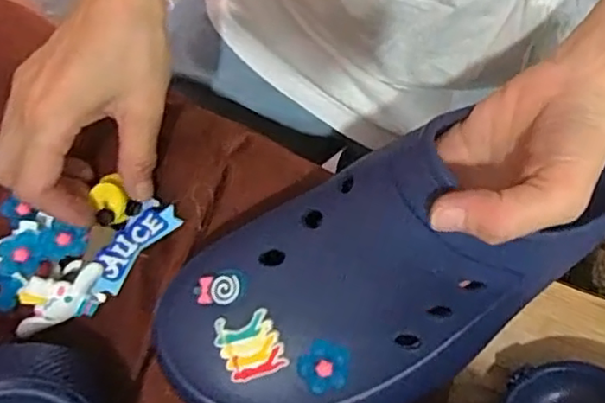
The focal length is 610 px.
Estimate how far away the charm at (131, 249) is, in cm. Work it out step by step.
Opposite edges: (173, 205), (92, 292)
Physical span: about 7.0 cm
Apparent span = sqrt((173 - 92)^2 + (292 - 205)^2) = 119 px
Depth = focal length * physical span / apparent span = 610 * 7.0 / 119 = 35.9 cm
